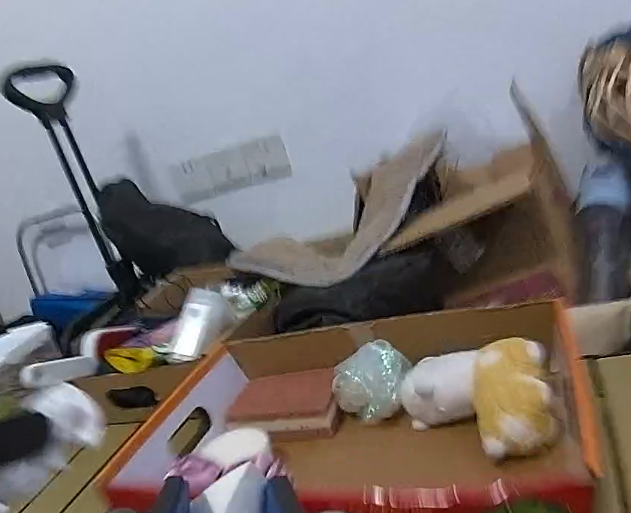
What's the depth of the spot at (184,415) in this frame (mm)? ~459 mm
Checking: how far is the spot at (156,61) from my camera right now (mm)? ~1088 mm
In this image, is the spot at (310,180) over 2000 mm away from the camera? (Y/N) N
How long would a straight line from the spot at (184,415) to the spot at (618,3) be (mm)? ~970 mm
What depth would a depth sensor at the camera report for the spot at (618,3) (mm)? ~822 mm
